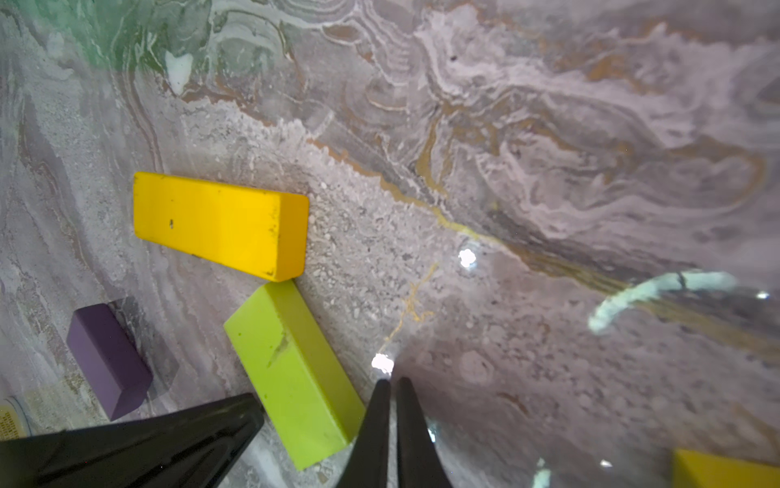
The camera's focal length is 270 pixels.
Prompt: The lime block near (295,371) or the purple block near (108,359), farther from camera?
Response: Of the lime block near (295,371) and the purple block near (108,359), the more distant from the viewpoint is the purple block.

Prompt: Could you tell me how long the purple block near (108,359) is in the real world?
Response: The actual length of the purple block near (108,359) is close to 0.067 m.

